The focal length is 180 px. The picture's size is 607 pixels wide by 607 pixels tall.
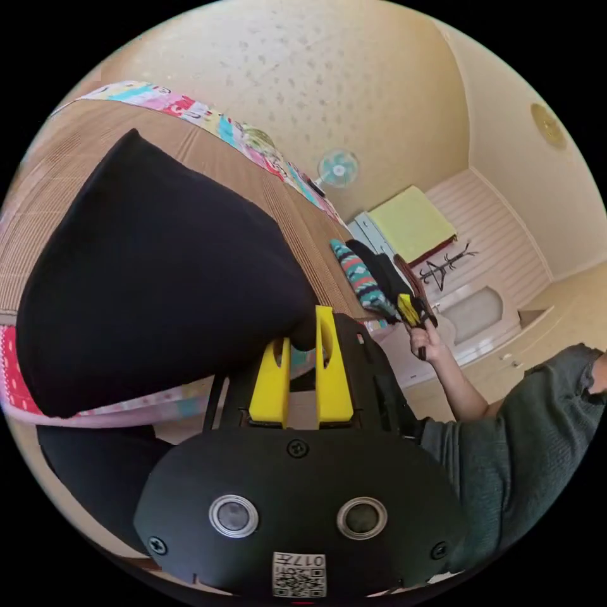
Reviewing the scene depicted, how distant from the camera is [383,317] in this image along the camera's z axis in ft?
3.429

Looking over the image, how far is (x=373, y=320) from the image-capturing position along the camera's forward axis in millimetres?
891
